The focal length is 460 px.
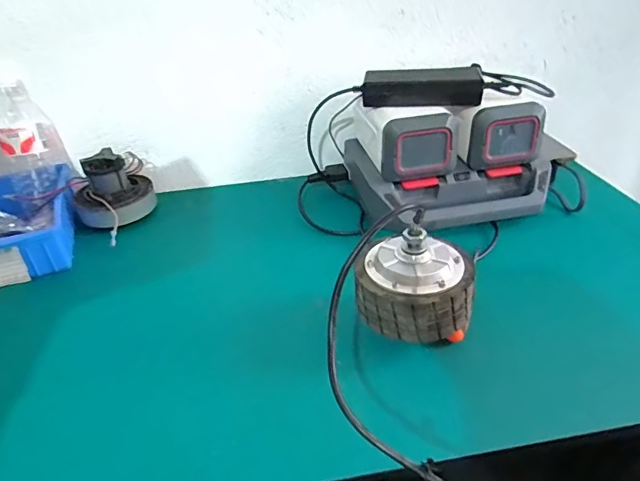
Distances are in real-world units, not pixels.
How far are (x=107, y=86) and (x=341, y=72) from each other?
0.399 meters

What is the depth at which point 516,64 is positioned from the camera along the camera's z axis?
0.862 meters

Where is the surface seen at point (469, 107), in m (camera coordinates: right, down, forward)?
(0.223, -0.198, 0.691)

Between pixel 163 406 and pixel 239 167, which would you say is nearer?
pixel 163 406

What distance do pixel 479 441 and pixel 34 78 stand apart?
816 millimetres

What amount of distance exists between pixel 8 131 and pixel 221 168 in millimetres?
337

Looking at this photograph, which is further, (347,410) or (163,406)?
(163,406)

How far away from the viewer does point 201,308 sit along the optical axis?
645mm

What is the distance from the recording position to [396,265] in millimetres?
473

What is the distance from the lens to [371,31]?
2.572ft

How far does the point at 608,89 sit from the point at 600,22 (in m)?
0.157

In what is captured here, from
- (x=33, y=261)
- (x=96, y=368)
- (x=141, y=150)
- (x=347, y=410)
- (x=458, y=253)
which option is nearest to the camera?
(x=347, y=410)

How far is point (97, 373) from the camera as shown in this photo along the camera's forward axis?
1.810 feet

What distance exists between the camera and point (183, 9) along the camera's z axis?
73.2 cm

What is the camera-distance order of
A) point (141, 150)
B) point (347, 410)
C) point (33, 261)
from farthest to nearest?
point (141, 150) > point (33, 261) > point (347, 410)

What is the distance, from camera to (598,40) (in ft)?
2.887

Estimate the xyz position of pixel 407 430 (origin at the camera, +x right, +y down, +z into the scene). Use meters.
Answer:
(0.083, 0.180, 0.439)

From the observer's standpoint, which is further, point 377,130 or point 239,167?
point 239,167

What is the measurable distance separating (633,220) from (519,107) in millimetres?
242

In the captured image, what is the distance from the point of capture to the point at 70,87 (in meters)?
0.763

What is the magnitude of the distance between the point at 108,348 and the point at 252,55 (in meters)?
0.516

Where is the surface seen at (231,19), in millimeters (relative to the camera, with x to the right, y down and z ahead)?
(-144, -358, 750)

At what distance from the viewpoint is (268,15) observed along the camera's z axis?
2.459 feet
